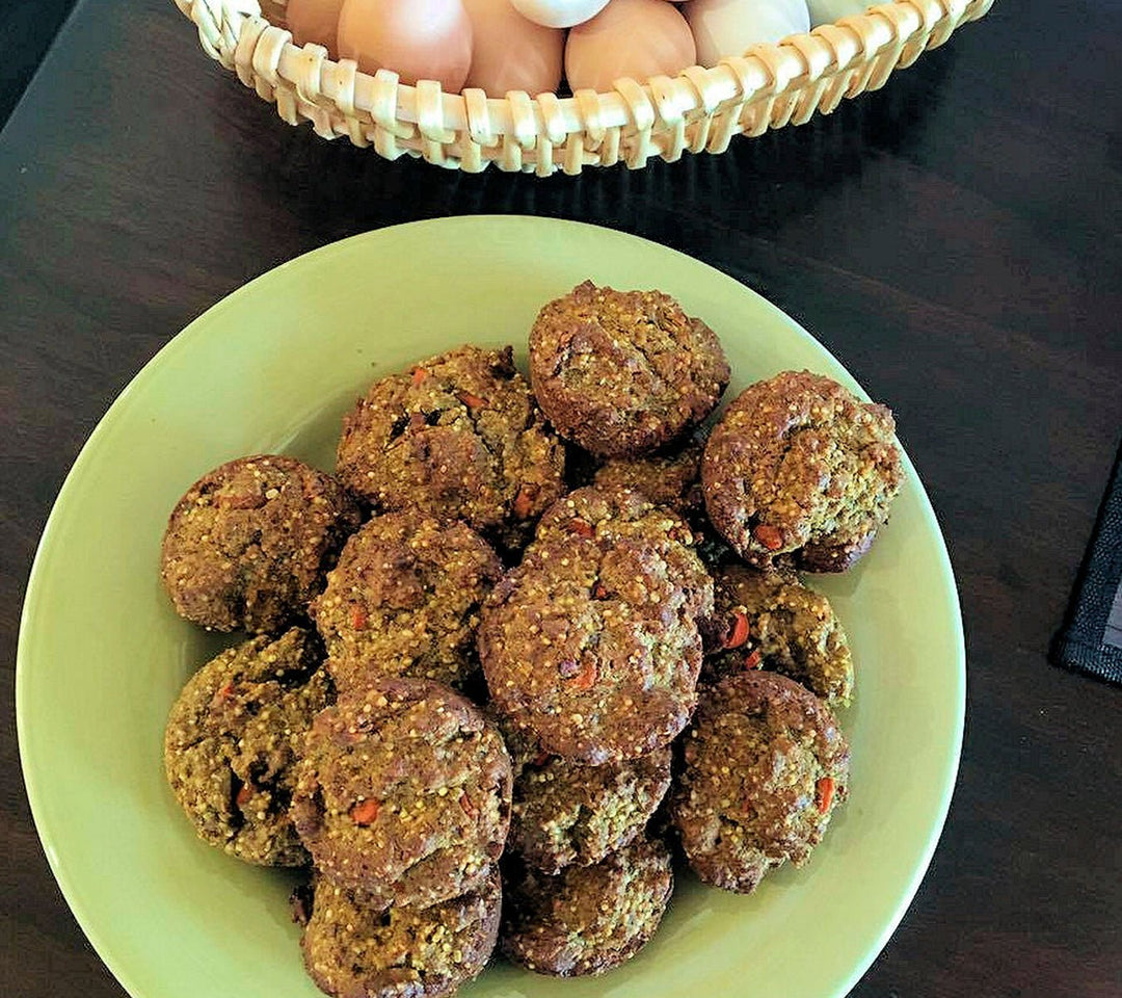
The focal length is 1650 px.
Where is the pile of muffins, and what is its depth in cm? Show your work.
Location: (527, 648)
Endpoints: (229, 849), (880, 406)
Apparent span = sqrt((880 - 229)^2 + (849 - 406)^2) = 787 px
Physical span: about 21.0 cm
Depth = focal length * physical span / apparent span = 1650 * 21.0 / 787 = 44.0 cm
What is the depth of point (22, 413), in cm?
53.8
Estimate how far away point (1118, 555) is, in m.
0.533
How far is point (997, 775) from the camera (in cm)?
51.5
